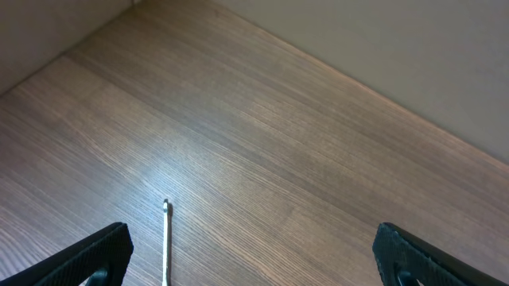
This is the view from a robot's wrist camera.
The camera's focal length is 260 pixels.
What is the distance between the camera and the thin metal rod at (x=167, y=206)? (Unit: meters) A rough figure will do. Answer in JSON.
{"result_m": 0.35}

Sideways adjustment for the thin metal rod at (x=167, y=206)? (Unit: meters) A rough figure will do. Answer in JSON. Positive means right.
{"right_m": -0.12}

